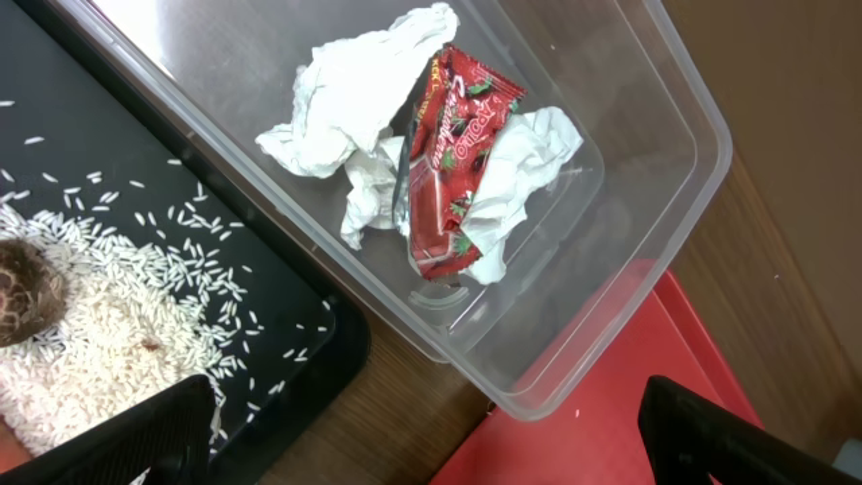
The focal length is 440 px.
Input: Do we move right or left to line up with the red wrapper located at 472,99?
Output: Right
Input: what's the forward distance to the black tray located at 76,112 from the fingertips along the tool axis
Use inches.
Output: 5.4 in
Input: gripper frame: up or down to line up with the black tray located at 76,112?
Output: Up
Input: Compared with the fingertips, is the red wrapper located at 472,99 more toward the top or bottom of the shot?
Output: Top
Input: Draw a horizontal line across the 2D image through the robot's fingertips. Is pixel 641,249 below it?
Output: No
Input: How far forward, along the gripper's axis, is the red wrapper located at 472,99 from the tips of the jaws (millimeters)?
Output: 181 mm
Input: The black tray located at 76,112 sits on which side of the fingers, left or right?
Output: Left
